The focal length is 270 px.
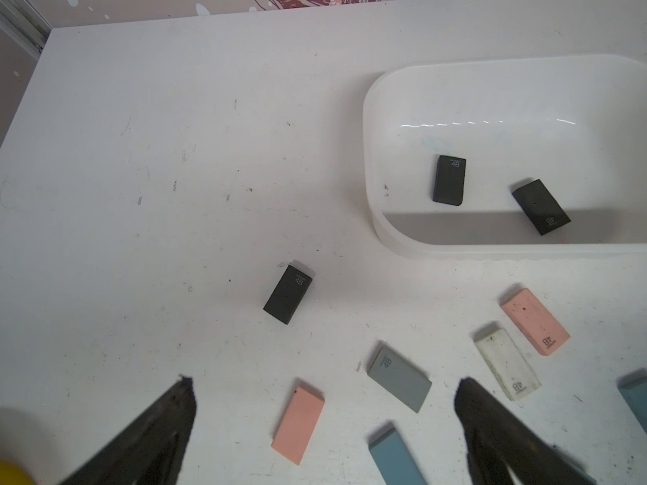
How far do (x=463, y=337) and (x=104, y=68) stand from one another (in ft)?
1.711

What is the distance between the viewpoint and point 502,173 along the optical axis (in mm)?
269

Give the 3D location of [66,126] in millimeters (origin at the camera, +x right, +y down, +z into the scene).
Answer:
(-321, -136, 333)

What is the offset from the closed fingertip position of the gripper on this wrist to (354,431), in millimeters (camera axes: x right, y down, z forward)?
(25, 91, 122)

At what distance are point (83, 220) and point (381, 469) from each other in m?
0.361

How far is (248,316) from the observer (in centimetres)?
25.0

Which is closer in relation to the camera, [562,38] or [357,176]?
[357,176]

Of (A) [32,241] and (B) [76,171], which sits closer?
(A) [32,241]

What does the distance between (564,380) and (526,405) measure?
3.6 centimetres

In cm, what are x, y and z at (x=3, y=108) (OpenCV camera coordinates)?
(-46.6, -18.2, 38.6)

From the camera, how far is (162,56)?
0.357 meters

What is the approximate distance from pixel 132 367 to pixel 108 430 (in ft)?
0.154

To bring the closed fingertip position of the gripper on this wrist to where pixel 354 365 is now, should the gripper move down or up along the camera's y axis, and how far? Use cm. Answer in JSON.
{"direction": "down", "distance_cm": 4.8}

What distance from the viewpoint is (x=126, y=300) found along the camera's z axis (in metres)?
0.262

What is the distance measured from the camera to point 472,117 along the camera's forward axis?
0.279 m

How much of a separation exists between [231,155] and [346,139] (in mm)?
129

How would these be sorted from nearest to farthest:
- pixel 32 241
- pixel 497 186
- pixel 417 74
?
pixel 417 74, pixel 497 186, pixel 32 241

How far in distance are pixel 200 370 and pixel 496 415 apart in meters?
0.233

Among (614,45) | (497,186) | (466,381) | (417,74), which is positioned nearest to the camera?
(466,381)

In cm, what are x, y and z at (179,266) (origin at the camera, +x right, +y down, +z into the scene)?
(-14.3, 2.2, 26.8)

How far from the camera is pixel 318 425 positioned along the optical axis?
0.221m

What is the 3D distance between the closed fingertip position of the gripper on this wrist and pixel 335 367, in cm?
14.5

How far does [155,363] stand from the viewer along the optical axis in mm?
243

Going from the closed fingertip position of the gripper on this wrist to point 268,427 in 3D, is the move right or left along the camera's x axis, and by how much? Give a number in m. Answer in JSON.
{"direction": "left", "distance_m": 0.044}

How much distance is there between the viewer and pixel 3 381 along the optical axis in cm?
24.8

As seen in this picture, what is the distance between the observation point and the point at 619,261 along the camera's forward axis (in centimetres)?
24.1
